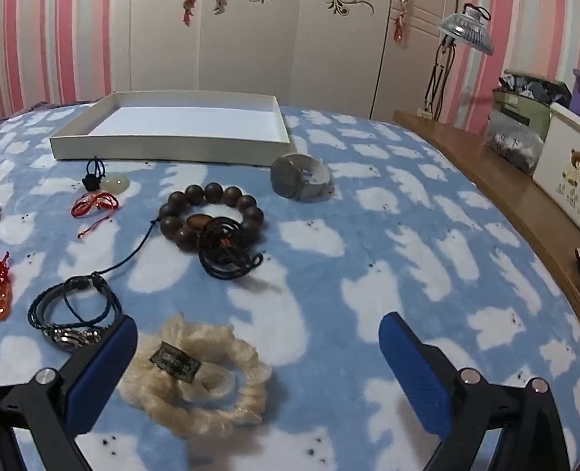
is pixel x=271, y=319 nearer to camera compared to pixel x=341, y=458
Reply YES or NO.

NO

Which has more distance from the camera: pixel x=208, y=216 or pixel x=19, y=318?

pixel x=208, y=216

Judging from the image, how far is pixel x=259, y=405 from pixel x=19, y=318 in cm?

17.7 centimetres

Estimate how far from the lens pixel x=225, y=152 is. I need it in cm.

33.2 centimetres

Say the depth of pixel x=259, y=405. I need it in cm.

12.8 centimetres

